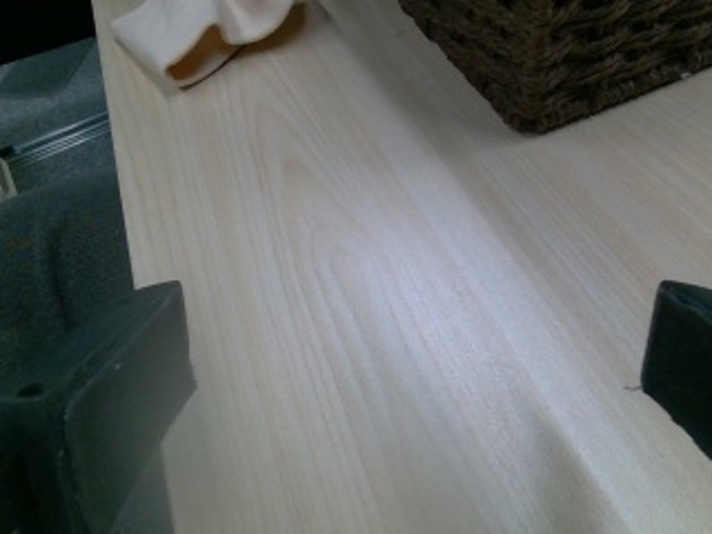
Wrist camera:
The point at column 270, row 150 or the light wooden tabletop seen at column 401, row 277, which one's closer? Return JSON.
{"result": "light wooden tabletop seen at column 401, row 277"}

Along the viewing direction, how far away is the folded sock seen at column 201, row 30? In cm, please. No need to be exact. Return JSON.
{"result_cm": 23}

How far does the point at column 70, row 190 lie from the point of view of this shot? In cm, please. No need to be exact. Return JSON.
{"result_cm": 32}

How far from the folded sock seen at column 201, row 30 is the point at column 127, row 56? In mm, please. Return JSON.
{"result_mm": 58}

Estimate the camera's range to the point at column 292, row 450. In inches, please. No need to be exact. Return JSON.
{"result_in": 5}

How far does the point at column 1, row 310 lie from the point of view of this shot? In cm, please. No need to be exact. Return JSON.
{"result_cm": 27}

